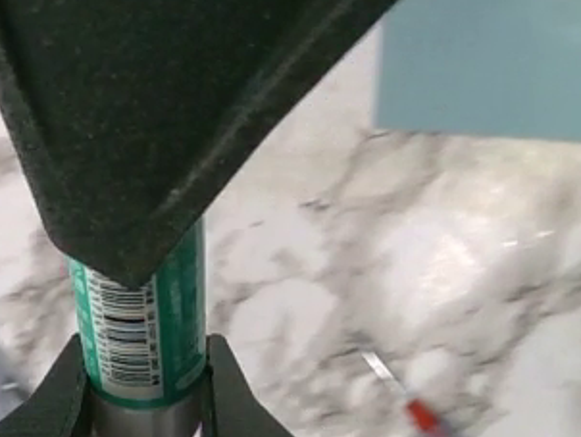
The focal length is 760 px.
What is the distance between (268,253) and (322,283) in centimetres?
3.8

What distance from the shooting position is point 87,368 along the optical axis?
11.5cm

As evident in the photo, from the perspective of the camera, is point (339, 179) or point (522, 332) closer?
point (522, 332)

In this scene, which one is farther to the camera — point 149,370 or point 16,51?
point 149,370

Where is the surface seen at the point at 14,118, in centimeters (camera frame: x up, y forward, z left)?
(1.0, 7.4, 2.8)

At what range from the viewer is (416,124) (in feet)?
1.30

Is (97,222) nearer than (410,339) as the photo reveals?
Yes

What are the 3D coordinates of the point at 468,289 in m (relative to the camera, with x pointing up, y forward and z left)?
(-0.036, 0.395, -0.089)

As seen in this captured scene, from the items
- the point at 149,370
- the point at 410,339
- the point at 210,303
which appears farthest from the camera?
the point at 210,303

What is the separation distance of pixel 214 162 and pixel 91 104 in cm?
1.3

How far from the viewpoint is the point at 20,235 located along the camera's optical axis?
54.1 centimetres

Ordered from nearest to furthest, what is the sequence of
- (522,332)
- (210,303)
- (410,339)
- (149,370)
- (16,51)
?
(16,51) → (149,370) → (522,332) → (410,339) → (210,303)

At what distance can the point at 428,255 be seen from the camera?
40.2 centimetres

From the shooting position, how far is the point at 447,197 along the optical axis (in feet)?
1.29

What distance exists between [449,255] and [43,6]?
34.9 centimetres

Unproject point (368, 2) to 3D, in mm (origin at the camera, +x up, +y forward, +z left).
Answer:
(17, 63, -6)

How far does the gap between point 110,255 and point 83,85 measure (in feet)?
0.07

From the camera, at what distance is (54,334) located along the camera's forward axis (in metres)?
0.54

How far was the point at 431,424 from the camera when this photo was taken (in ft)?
1.31

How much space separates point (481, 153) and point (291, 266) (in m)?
0.12

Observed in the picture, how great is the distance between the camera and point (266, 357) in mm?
453

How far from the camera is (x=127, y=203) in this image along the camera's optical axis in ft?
0.26
